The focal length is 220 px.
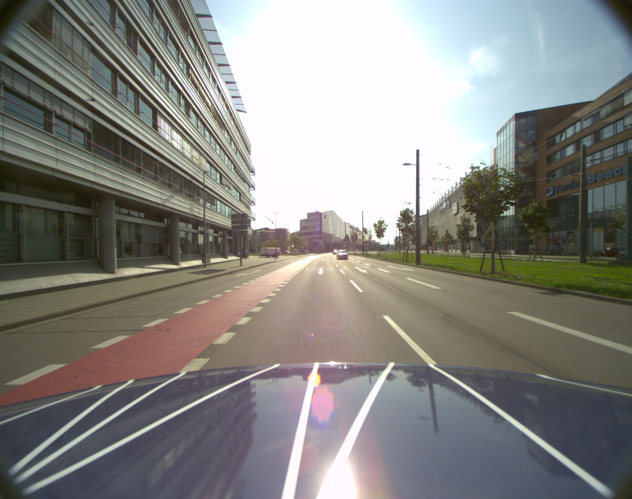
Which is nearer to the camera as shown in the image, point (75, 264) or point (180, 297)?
point (180, 297)

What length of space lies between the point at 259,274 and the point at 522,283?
1453 cm

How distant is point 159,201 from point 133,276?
489 cm

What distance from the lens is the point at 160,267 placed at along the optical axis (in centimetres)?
1511

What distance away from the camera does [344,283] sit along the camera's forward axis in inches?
421

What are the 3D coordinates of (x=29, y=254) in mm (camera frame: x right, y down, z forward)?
(-11001, 99, 8474)

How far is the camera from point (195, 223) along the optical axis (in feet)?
71.7

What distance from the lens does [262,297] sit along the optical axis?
831 centimetres

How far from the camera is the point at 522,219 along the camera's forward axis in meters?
22.5

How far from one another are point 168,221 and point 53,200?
8.08 meters

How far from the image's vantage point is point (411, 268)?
16.6m

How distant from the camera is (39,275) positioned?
836cm

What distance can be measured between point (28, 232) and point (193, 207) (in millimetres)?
10529

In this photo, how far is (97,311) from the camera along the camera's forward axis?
682 centimetres

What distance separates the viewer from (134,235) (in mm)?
13984

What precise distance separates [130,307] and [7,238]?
5341 mm

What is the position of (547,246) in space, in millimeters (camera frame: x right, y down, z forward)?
(44154, -1022, 42636)

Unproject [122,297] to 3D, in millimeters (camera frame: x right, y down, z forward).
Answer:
(-7304, 1701, 8335)

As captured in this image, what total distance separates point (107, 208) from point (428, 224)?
49.6 meters

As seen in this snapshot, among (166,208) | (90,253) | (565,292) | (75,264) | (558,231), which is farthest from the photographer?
(558,231)

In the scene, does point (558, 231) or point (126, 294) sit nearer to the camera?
point (126, 294)

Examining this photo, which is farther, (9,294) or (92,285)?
(92,285)

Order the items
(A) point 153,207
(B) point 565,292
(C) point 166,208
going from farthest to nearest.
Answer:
(C) point 166,208
(A) point 153,207
(B) point 565,292
